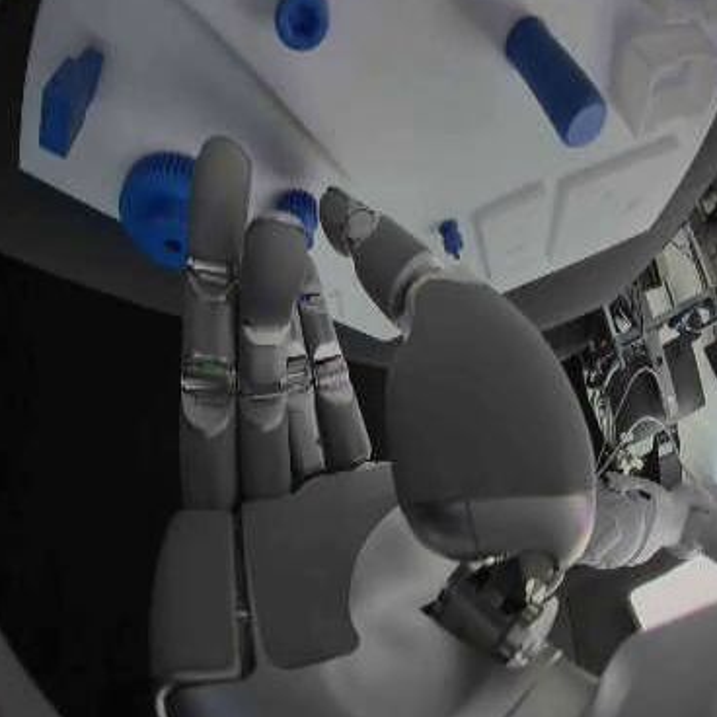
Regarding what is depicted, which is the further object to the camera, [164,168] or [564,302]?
[564,302]

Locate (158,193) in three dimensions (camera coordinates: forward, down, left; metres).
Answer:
(0.087, -0.054, 0.090)

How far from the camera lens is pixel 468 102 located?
78 millimetres

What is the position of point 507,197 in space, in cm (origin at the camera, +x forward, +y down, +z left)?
(13.5, -7.9, -9.4)

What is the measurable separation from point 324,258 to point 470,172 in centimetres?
10.3

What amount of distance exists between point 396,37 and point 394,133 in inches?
1.47

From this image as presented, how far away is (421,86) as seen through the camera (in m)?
0.073

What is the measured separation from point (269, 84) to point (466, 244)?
0.529ft

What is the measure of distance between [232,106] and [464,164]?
4.36 inches

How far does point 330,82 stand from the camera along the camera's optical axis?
7.0 centimetres

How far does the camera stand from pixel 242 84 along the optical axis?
2.68 inches

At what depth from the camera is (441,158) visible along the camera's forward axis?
10.8cm

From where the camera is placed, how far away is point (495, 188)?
5.06 inches

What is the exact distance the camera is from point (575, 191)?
0.400 ft

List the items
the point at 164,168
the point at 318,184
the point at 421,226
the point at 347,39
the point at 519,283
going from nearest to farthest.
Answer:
the point at 347,39 < the point at 164,168 < the point at 318,184 < the point at 421,226 < the point at 519,283

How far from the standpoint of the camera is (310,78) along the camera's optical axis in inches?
2.66

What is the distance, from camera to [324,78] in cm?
6.8

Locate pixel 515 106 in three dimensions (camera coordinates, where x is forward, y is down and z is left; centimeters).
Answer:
(7.7, -8.5, -6.7)

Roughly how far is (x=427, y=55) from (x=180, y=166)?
0.104 meters

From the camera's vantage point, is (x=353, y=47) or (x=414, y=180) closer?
(x=353, y=47)

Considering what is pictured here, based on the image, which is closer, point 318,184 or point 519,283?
point 318,184

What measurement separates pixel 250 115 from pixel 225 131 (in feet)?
0.043

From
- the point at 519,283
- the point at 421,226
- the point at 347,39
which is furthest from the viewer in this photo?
the point at 519,283
